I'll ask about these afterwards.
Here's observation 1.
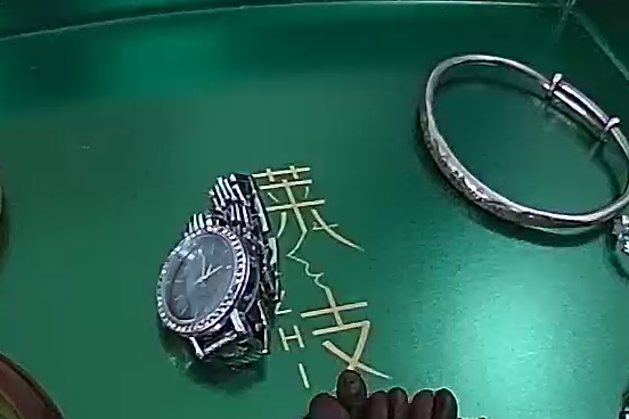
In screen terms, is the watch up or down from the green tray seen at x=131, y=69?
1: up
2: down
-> 2
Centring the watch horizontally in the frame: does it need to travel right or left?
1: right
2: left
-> 1
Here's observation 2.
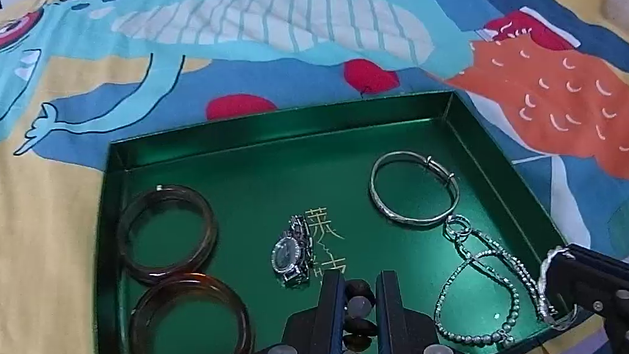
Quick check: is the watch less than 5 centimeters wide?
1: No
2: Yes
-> 2
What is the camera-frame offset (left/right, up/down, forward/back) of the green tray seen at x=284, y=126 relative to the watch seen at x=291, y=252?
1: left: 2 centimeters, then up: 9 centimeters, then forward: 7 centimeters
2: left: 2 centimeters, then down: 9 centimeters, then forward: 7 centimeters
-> 1
